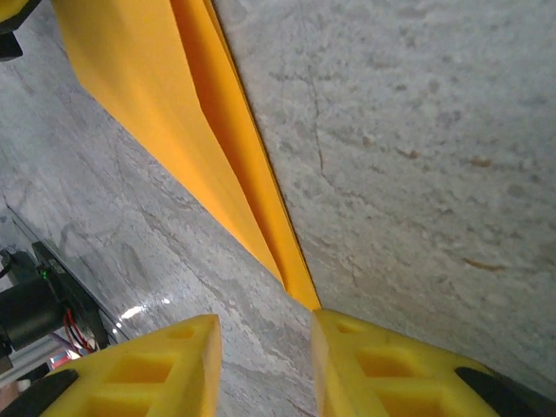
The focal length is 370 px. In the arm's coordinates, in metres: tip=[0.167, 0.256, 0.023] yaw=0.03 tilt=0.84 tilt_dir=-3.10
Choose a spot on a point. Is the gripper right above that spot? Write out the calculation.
Point: at (304, 294)
Spot straight below the gripper: (296, 309)
Gap right in the image ~ 0.004 m
Gap up in the image ~ 0.009 m
Image right, in the arm's axes = (cos(yaw), sin(yaw)) = (cos(0.03), sin(0.03)) = (1.000, 0.030)
Image up, in the arm's axes = (-sin(yaw), cos(yaw)) = (-0.030, 1.000)
Move = gap right * image right + gap up * image up = 0.004 * (1.000, 0.030) + 0.009 * (-0.030, 1.000) = (0.004, 0.009) m
Goal = tip + move = (0.167, 0.256) + (0.004, 0.009) = (0.171, 0.265) m
Distance to move = sqrt(0.004**2 + 0.009**2) = 0.010 m
Lined up (within 0.02 m)? 0.010 < 0.02, so yes
